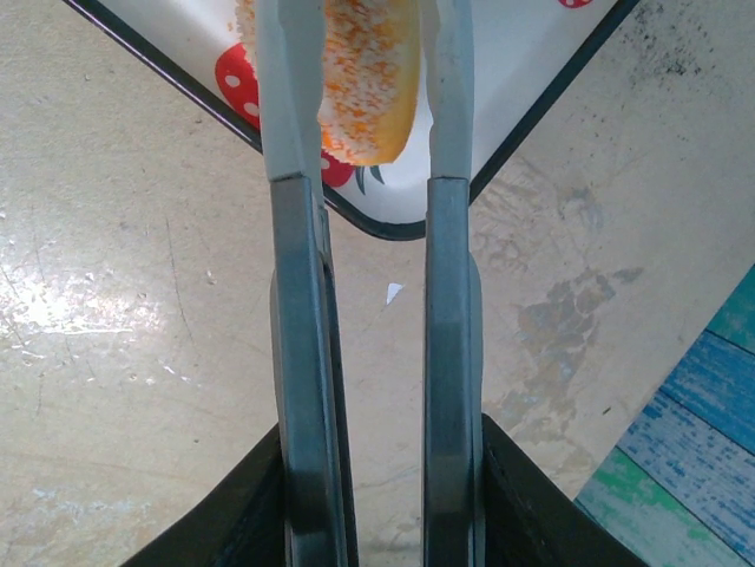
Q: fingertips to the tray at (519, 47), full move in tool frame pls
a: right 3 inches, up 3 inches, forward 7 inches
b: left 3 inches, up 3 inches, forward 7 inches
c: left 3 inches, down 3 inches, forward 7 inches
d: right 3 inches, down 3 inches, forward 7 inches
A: a
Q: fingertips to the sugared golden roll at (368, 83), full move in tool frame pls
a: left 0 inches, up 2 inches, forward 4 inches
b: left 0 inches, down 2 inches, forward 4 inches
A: a
